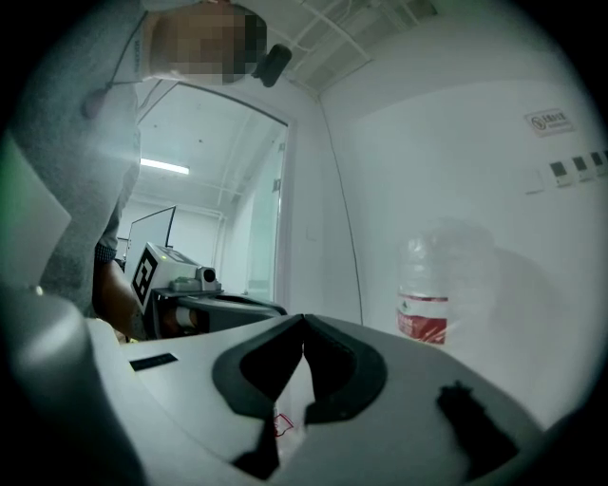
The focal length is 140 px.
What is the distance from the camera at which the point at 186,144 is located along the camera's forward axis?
2034mm

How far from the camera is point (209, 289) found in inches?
6.66

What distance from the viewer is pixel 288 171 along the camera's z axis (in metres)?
0.81

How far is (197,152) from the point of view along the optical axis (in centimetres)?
224.7

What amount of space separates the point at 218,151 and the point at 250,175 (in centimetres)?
85.4

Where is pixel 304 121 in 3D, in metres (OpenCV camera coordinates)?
(0.000, -1.026, 0.991)

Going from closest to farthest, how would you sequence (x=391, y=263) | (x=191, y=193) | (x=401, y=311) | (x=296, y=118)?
(x=401, y=311) < (x=391, y=263) < (x=296, y=118) < (x=191, y=193)

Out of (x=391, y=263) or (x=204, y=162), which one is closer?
(x=391, y=263)

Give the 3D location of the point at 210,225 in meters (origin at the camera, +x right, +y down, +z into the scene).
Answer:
(-2.727, -0.510, 3.714)

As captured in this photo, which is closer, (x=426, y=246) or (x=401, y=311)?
(x=426, y=246)

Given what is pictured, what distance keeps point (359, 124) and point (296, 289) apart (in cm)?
107.5

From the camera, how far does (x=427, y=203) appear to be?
1.423 feet

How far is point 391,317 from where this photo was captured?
466mm

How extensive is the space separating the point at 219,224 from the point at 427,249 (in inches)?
177.35

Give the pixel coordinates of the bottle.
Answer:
(438, 300)

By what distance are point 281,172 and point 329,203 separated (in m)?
0.34

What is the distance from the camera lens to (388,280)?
51.1cm

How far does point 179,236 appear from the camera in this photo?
320.9 centimetres
